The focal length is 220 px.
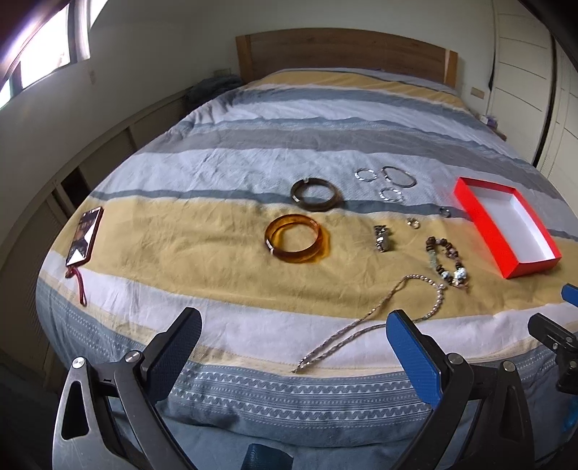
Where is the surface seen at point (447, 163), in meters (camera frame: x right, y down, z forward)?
(0.369, -0.199, 0.417)

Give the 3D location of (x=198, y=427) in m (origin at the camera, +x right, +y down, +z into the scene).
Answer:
(-0.089, 0.168, 0.141)

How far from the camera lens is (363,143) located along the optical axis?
47.7cm

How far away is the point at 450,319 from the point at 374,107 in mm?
850

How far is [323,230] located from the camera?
0.967 ft

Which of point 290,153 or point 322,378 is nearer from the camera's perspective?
point 322,378

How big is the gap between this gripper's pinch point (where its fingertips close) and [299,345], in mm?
91

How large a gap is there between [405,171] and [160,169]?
0.541 meters

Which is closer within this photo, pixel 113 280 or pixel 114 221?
pixel 113 280

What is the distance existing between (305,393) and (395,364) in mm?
92

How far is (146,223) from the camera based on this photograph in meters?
0.313

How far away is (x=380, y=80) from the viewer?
109.1 cm

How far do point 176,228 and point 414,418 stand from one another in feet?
1.227

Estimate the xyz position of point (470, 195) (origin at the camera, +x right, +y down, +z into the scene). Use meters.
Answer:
(0.300, -0.086, 0.285)

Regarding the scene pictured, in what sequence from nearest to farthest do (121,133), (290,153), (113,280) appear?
(113,280) < (290,153) < (121,133)

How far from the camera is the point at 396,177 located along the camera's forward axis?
37.3cm

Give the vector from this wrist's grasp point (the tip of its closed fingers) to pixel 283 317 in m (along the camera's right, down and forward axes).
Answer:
(-0.011, 0.037, 0.088)

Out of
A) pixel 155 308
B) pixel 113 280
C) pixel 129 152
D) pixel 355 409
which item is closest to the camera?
pixel 355 409

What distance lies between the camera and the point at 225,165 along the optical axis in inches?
16.73

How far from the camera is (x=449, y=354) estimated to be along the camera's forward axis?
0.062 m

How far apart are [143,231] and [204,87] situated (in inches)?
66.79

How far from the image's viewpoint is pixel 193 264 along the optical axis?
0.264 m

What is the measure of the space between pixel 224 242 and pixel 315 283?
0.432 ft

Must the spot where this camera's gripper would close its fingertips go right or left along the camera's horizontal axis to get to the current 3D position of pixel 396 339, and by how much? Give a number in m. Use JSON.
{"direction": "right", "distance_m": 0.049}

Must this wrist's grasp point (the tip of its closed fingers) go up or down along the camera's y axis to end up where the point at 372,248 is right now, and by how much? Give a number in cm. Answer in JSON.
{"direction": "up", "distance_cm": 3.2}

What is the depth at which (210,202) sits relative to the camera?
1.108ft

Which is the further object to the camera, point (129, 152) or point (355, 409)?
point (129, 152)
